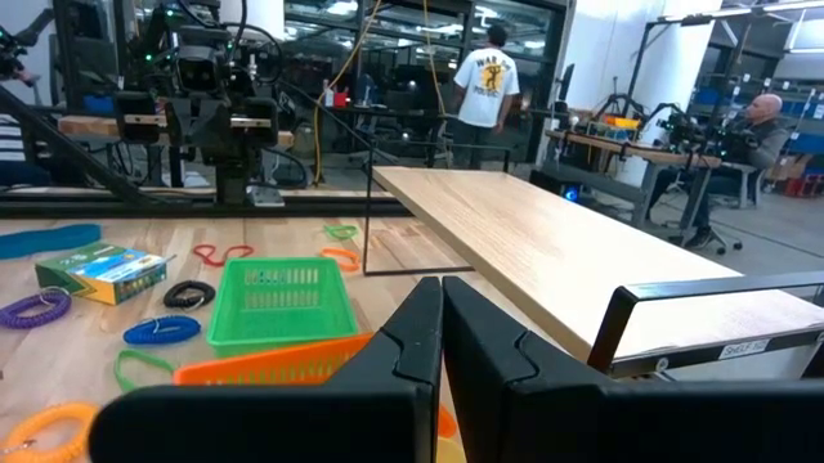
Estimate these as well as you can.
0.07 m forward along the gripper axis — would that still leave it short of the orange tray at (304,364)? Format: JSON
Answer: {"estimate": true}
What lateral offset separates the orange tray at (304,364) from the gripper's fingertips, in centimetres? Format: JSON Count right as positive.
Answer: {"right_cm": -8.8}
